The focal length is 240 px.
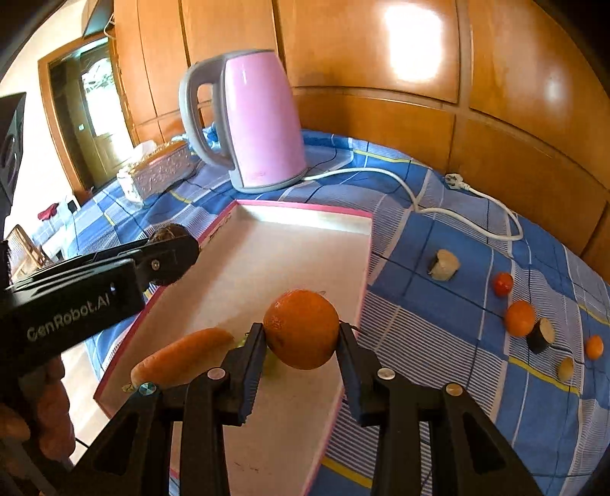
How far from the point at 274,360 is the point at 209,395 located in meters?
0.118

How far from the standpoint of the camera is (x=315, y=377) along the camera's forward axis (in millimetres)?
165

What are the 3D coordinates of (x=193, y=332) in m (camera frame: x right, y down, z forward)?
(-0.091, 0.057, 0.181)

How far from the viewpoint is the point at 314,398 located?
0.153 meters

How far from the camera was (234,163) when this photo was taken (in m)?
0.334

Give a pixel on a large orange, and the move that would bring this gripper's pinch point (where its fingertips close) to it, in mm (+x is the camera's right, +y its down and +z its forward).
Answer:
(301, 328), offset (0, -9, -29)

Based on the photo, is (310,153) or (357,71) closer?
(357,71)

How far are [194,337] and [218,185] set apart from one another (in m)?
0.338

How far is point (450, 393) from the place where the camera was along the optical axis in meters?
0.060

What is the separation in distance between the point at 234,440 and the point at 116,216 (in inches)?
21.83

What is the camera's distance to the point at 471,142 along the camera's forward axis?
29.3 centimetres

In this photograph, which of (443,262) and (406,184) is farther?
(406,184)

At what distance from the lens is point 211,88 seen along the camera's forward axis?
0.834 feet

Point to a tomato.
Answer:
[503, 284]

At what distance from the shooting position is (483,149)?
0.930ft

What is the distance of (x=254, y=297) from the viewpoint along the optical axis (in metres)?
0.222

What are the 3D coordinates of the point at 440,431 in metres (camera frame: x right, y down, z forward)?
(0.046, 0.054, 0.052)

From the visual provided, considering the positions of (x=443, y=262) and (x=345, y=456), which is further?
(x=443, y=262)

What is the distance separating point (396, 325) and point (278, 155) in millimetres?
290
